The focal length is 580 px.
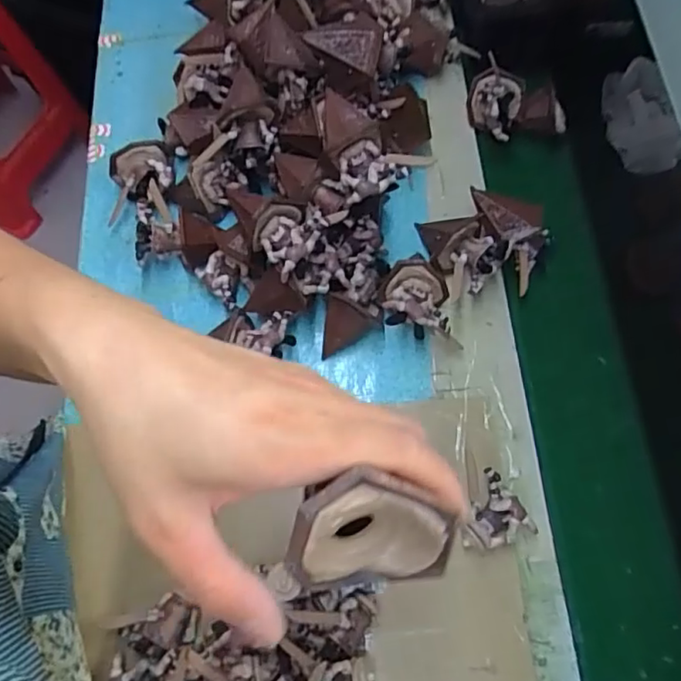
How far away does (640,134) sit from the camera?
0.60 m

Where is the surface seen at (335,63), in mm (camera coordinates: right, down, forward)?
(-5, -262, 552)

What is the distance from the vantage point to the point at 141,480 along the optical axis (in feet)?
0.64

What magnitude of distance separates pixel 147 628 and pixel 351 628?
0.542ft

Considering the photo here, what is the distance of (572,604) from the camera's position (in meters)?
0.50

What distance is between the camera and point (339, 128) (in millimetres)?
516

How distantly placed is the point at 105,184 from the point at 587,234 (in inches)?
20.73

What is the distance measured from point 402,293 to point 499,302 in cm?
10.8

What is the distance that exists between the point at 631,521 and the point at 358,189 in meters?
0.39

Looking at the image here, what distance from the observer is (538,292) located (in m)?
0.60

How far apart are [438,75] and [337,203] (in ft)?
0.98

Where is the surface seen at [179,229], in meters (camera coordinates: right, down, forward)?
(-0.161, -0.111, 0.582)

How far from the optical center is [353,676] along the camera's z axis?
0.43 metres

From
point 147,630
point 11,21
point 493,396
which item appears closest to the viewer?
point 147,630

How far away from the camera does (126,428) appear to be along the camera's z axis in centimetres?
19.3

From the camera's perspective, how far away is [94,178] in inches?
25.77

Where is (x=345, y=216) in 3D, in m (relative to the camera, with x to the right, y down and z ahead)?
(0.005, -0.114, 0.535)

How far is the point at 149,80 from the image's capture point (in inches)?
28.66

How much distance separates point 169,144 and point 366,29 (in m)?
0.25

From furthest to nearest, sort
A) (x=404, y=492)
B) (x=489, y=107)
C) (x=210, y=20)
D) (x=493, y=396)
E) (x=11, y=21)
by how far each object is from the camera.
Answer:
(x=11, y=21) → (x=210, y=20) → (x=489, y=107) → (x=493, y=396) → (x=404, y=492)

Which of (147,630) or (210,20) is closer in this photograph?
(147,630)

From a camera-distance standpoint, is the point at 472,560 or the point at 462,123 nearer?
the point at 472,560

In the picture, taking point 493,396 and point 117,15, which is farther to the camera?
point 117,15
